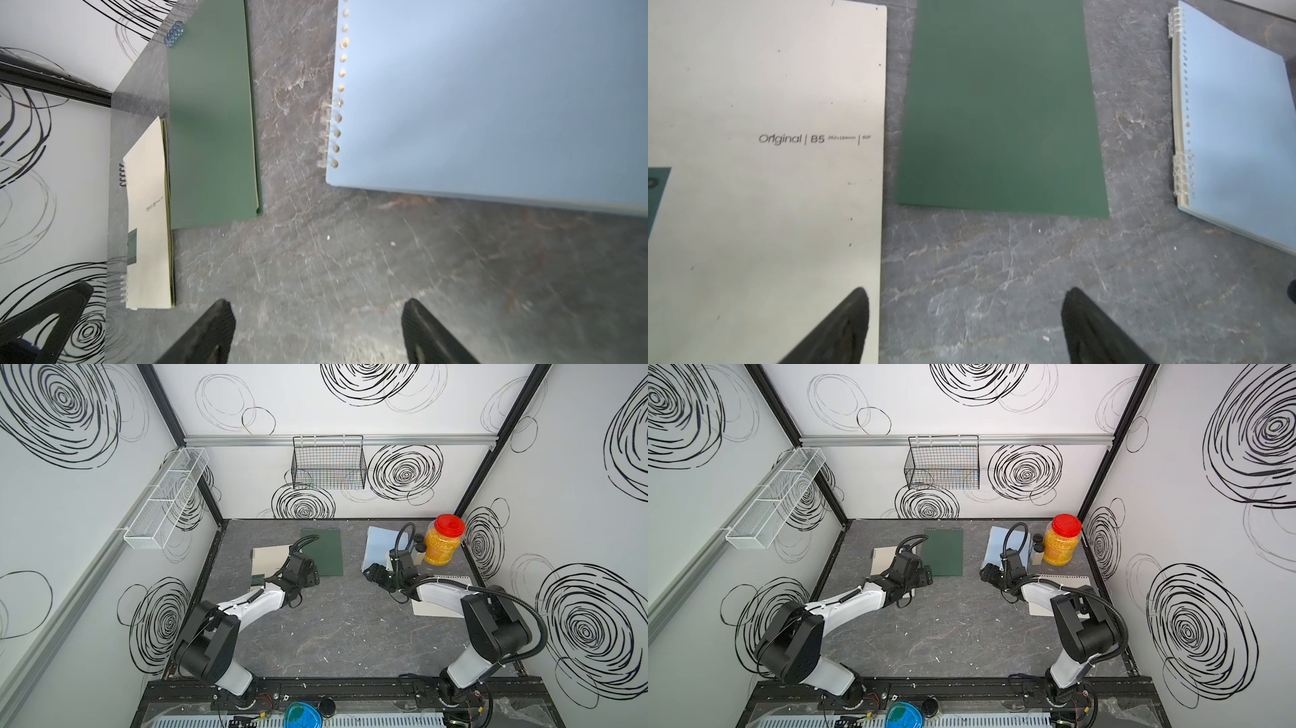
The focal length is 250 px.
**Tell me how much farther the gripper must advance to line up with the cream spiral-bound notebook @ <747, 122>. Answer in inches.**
approx. 4.2 in

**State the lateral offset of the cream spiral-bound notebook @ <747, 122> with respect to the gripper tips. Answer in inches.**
left by 6.2 in

